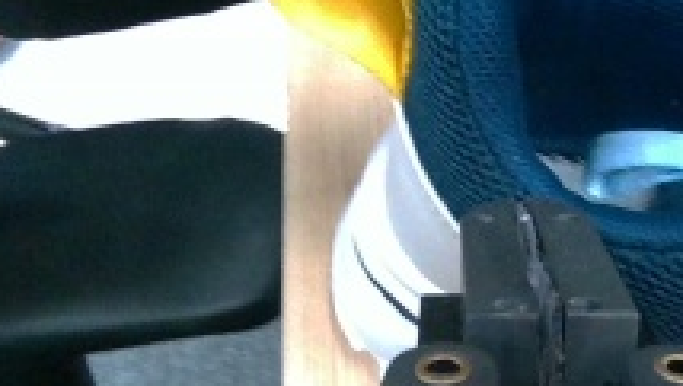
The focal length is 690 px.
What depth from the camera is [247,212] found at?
0.794ft

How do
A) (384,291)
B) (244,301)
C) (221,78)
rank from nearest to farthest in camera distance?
(384,291)
(244,301)
(221,78)

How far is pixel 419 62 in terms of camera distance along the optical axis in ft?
0.374

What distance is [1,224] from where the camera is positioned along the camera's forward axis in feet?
0.861

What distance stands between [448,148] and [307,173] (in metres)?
0.122

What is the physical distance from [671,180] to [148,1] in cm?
108.3

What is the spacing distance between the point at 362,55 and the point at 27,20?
1189 millimetres

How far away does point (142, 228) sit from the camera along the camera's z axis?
24.7cm

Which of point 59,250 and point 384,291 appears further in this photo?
point 59,250

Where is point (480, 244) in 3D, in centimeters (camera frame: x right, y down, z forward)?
(1.8, 0.6, 8.6)

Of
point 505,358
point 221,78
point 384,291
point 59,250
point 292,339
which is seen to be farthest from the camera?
point 221,78

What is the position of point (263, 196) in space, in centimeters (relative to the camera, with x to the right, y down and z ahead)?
(-2.6, 0.1, 24.5)

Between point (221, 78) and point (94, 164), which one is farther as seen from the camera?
point (221, 78)

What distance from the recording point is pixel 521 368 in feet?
0.243

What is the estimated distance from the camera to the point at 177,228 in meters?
0.244

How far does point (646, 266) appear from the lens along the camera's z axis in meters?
0.083

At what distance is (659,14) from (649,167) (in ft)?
0.097

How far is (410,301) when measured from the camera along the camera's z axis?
0.144m

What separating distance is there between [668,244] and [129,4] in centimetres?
113.2

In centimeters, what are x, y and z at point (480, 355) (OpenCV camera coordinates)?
(1.5, 1.7, 7.2)

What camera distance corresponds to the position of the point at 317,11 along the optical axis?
12.3cm

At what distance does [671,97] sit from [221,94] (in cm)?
111.2
